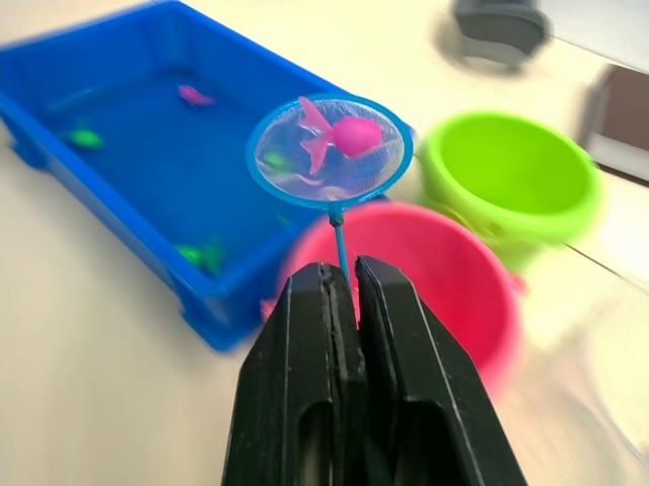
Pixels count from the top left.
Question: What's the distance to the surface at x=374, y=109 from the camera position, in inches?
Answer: From the viewpoint of this photo, the surface at x=374, y=109 is 7.4 in away.

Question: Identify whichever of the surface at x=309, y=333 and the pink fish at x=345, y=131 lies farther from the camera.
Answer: For the surface at x=309, y=333 versus the pink fish at x=345, y=131, the deeper object is the pink fish at x=345, y=131.

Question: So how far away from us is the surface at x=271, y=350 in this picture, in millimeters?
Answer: In this image, the depth of the surface at x=271, y=350 is roughly 64 mm.

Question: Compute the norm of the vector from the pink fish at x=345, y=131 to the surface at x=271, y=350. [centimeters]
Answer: The distance separating the pink fish at x=345, y=131 and the surface at x=271, y=350 is roughly 13.6 cm.

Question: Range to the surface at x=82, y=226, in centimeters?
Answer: Measured from the camera, the surface at x=82, y=226 is 30.9 cm away.

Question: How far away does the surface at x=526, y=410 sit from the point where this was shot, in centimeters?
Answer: Looking through the camera, the surface at x=526, y=410 is about 24.5 cm away.

